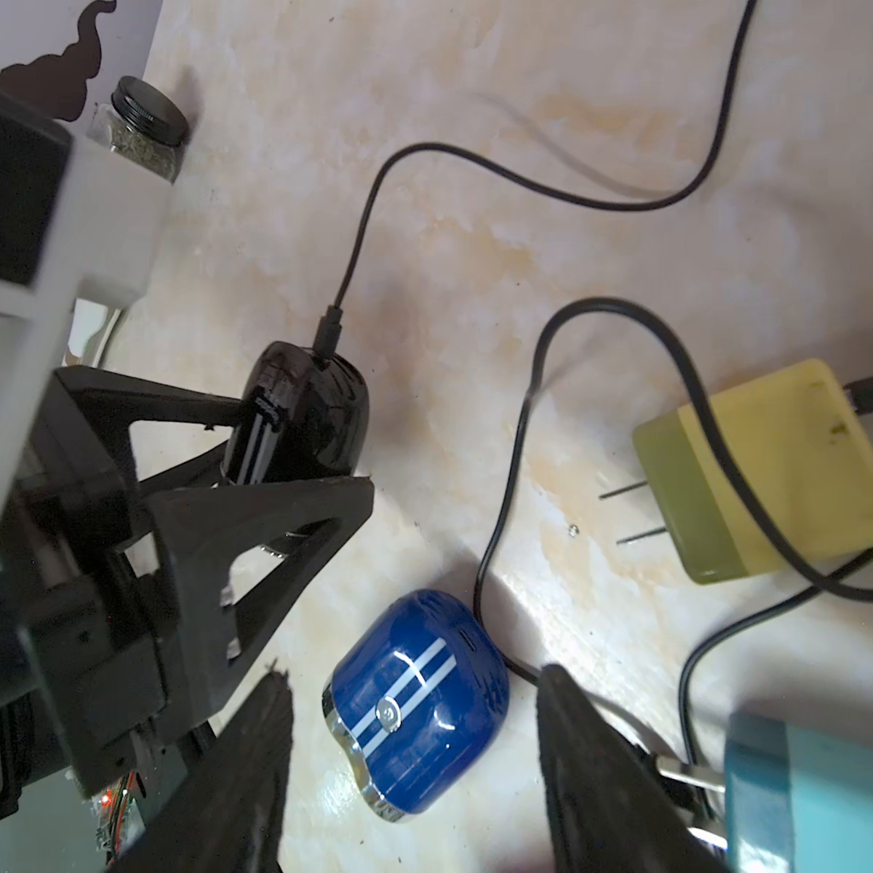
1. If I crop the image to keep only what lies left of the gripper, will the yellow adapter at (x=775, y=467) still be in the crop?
No
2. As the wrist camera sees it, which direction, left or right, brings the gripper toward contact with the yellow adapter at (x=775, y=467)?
Right
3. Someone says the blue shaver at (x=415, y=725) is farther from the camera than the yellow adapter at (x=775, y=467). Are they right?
Yes
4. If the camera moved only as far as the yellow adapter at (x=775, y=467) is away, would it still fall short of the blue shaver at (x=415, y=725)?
Yes
